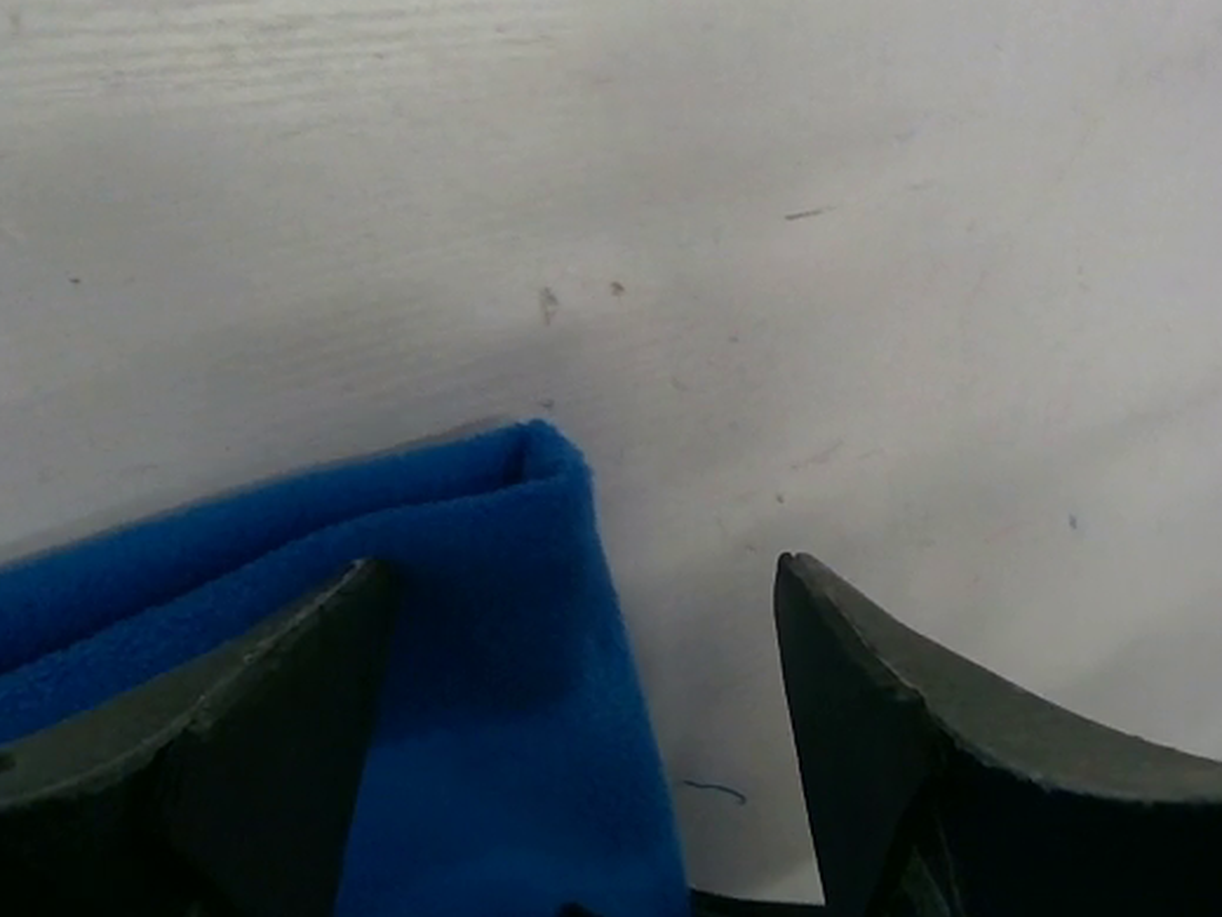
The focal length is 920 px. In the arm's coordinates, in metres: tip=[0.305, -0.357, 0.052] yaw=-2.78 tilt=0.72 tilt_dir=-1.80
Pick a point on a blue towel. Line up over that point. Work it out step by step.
Blue towel: at (513, 795)
Where the gripper would land: (544, 530)
Error right in the image: about -0.006 m
Error up in the image: about -0.059 m
Image right, in the arm's axes = (cos(yaw), sin(yaw)) = (cos(-2.78), sin(-2.78)) = (-0.935, -0.354)
Image up, in the arm's axes = (-sin(yaw), cos(yaw)) = (0.354, -0.935)
Move = error right * image right + error up * image up = -0.006 * (-0.935, -0.354) + (-0.059) * (0.354, -0.935) = (-0.015, 0.057) m
Goal = tip + move = (0.305, -0.357) + (-0.015, 0.057) = (0.290, -0.300) m
Length of the move = sqrt((-0.015)^2 + 0.057^2) = 0.059 m
Lined up before the move (within 0.02 m)? 0.059 >= 0.02, so no
